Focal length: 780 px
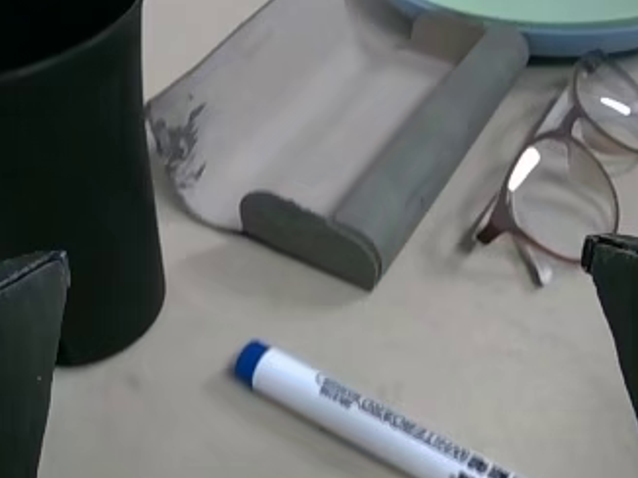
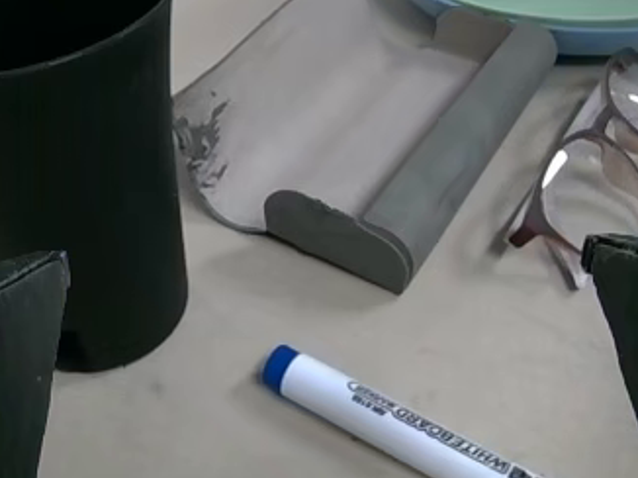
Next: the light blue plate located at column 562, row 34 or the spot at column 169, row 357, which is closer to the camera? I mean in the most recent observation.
the spot at column 169, row 357

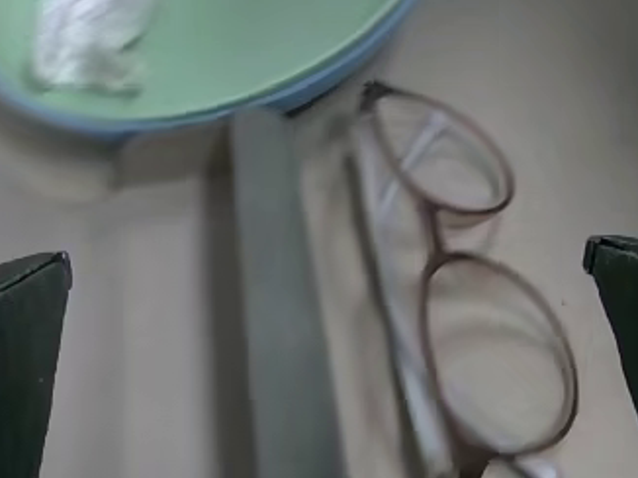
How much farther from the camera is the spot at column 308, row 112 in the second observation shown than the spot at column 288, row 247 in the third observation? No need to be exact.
0.11 m

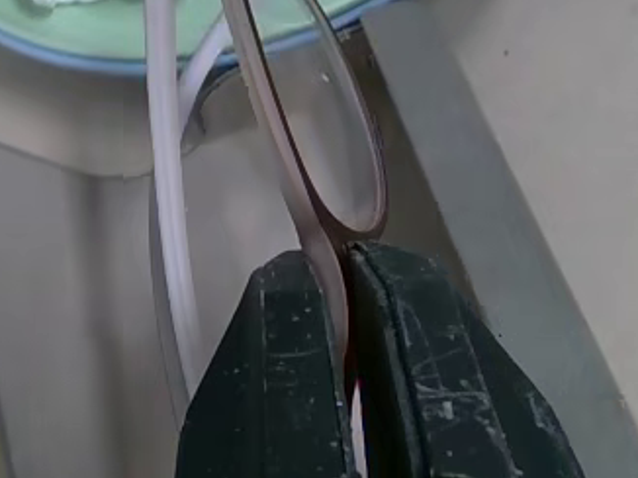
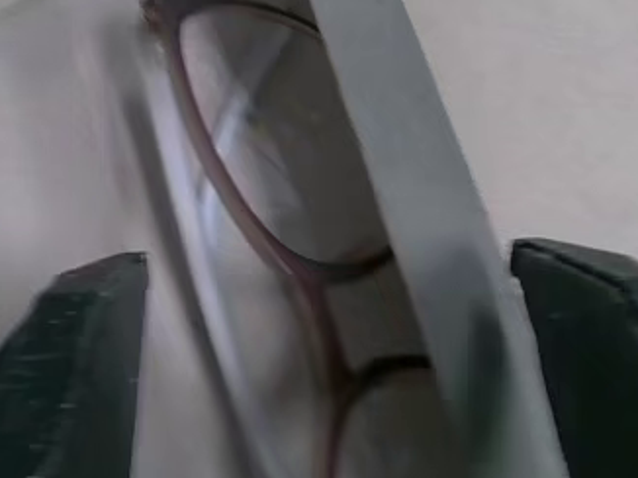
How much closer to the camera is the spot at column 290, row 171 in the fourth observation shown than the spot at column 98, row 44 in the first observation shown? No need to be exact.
0.07 m

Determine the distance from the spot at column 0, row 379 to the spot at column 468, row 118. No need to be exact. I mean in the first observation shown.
about 0.25 m

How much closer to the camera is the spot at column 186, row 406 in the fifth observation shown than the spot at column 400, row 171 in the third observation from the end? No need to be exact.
0.11 m

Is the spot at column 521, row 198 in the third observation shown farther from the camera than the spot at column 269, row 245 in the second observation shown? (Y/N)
N

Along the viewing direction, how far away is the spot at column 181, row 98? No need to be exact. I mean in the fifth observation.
about 0.14 m

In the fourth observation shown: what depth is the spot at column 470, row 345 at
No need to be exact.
about 0.08 m

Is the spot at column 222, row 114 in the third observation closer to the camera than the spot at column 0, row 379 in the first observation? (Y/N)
N

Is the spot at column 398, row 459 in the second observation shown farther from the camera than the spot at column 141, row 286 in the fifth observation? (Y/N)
Y

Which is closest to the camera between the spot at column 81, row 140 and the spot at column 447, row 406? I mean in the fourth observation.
the spot at column 447, row 406

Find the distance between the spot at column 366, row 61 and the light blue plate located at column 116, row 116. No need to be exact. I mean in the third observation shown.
about 0.09 m

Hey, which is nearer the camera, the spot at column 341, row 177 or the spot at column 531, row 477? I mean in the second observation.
the spot at column 531, row 477

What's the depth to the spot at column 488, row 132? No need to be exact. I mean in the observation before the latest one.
about 0.16 m

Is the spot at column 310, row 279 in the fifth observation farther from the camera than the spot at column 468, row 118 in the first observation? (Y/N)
N

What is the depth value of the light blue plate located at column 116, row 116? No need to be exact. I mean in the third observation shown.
about 0.25 m

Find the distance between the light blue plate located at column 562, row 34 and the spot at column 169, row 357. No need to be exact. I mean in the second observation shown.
about 0.22 m

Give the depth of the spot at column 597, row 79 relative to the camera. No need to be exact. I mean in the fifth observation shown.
about 0.15 m

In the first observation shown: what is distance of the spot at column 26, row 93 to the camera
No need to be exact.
about 0.17 m

